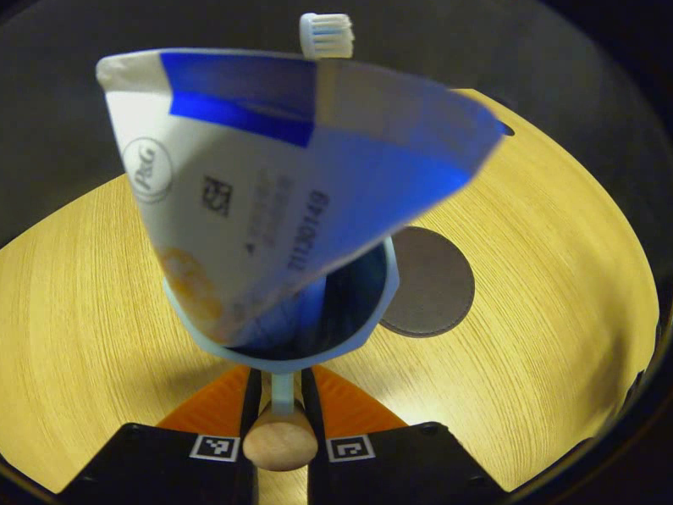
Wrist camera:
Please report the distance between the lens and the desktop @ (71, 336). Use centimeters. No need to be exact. 14cm
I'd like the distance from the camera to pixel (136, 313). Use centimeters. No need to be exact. 17cm
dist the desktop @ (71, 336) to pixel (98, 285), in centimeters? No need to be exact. 7cm
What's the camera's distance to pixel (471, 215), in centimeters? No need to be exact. 25cm
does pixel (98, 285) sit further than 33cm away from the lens No
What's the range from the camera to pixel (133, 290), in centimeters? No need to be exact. 18cm
